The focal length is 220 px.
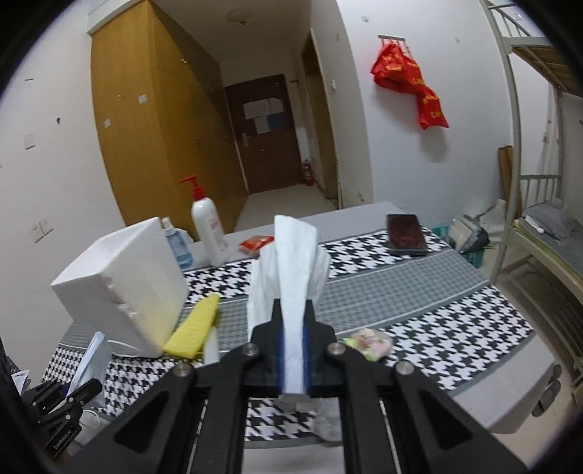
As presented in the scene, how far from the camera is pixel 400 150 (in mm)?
1204

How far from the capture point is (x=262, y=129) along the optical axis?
3388mm

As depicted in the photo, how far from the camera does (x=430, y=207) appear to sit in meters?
1.403

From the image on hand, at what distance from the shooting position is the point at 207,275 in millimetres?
445

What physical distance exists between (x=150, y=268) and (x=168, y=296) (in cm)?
6.1

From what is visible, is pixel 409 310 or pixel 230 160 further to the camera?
pixel 230 160

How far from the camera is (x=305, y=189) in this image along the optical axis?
11.753 ft

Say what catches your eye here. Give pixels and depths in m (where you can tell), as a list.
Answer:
- dark phone [406, 235]: 0.406 m
- pump bottle [208, 226]: 0.425 m
- red packet [255, 243]
- folded white cloth [292, 263]: 0.126 m
- small blue bottle [179, 248]: 0.482 m
- bunk bed [552, 256]

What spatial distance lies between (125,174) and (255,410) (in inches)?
68.07

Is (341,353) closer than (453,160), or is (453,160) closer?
(341,353)

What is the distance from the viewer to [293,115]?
3.306m

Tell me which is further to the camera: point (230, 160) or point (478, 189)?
point (230, 160)

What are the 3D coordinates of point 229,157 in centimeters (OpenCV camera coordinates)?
(-89.7, -129.1, 291.4)

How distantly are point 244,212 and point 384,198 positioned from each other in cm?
224.6

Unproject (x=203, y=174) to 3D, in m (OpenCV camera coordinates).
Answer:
(-0.823, -0.685, 1.877)

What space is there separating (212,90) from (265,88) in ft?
3.581

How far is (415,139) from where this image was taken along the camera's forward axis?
3.814 ft

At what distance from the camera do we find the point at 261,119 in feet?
10.851
